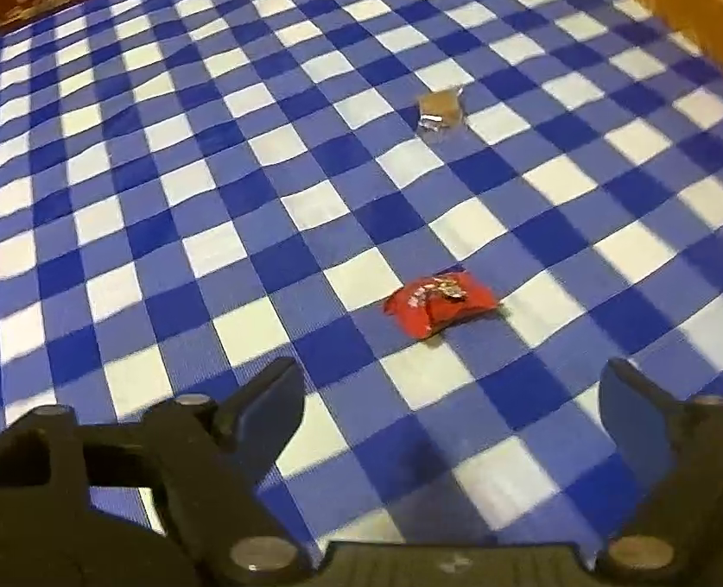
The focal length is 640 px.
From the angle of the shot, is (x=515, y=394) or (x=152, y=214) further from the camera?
(x=152, y=214)

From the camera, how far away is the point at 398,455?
234 mm

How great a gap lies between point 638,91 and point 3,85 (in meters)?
0.47

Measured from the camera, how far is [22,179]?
1.212 feet

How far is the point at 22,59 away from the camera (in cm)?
47.4

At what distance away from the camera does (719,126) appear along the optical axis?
31.1 centimetres

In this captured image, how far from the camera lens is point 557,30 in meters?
0.39

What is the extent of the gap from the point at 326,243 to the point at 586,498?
165mm

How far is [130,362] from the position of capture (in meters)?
0.28

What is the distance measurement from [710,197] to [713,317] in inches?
2.92

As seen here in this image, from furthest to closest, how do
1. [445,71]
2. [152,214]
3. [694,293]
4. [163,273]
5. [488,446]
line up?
1. [445,71]
2. [152,214]
3. [163,273]
4. [694,293]
5. [488,446]

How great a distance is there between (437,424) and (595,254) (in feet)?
0.35

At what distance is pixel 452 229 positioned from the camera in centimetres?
29.8

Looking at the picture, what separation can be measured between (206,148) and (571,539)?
11.08 inches

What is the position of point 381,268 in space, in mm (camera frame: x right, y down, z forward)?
(9, -11, 290)

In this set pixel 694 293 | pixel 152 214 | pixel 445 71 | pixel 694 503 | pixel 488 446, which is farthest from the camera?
pixel 445 71

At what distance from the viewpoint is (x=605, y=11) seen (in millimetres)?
398

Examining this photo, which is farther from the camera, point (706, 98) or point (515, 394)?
point (706, 98)

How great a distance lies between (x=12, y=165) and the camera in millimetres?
380

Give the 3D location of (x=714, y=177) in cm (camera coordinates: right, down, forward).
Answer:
(17.8, -5.6, 28.9)

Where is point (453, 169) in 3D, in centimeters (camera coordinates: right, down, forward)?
(4.6, -6.3, 32.0)

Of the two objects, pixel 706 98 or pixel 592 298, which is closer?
pixel 592 298

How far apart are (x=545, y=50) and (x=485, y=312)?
20.4cm
